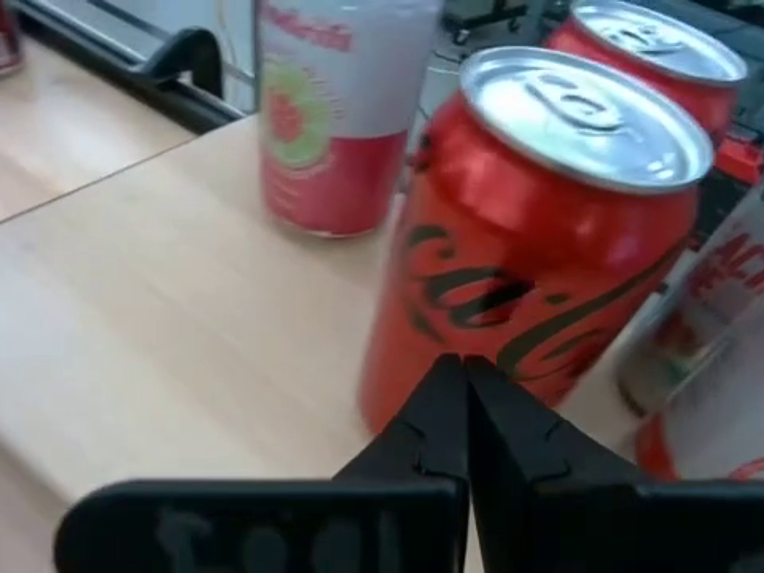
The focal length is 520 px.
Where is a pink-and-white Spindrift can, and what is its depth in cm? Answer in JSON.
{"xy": [346, 46], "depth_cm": 17.1}
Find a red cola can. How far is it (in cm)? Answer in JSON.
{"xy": [564, 158], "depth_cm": 9.3}
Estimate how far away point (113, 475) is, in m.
0.153
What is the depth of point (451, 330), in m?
0.123
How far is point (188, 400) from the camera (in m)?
0.174
